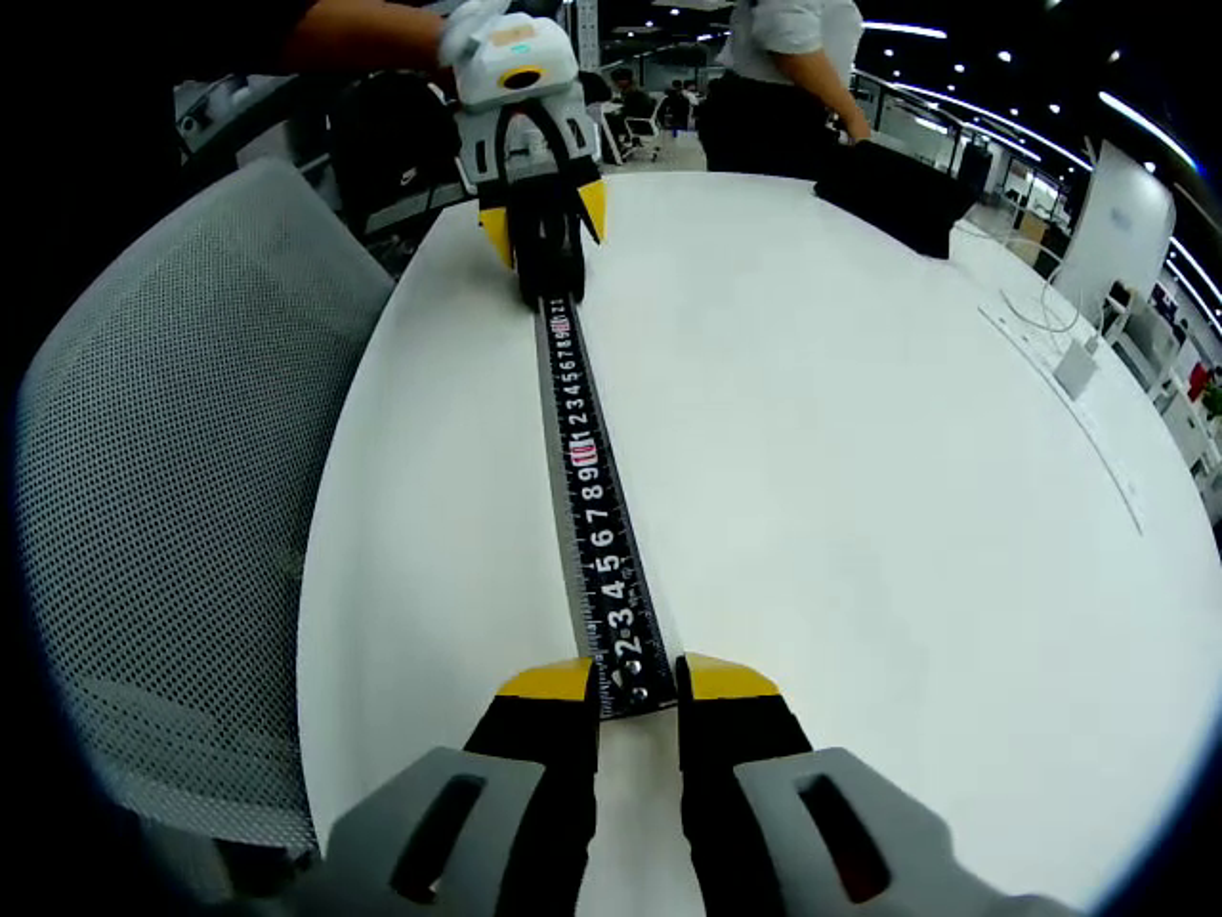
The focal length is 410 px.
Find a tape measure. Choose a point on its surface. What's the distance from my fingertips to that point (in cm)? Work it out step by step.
Where the fingertips would meet: pixel (637, 654), depth ≈ 12.5 cm
Tape measure: pixel (604, 572), depth ≈ 13.7 cm
Forward = object depth - fingertip depth = 13.7 - 12.5 = 1.2 cm
Right of the fingertips ≈ -1.1 cm
Down from the fingertips ≈ -2.6 cm
Distance = √(forward² + right² + down²) = √(1.2² + (-1.1)² + (-2.6)²) = 3.1 cm
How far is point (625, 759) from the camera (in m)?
0.109
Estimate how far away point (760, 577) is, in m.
0.146
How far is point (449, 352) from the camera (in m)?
0.237
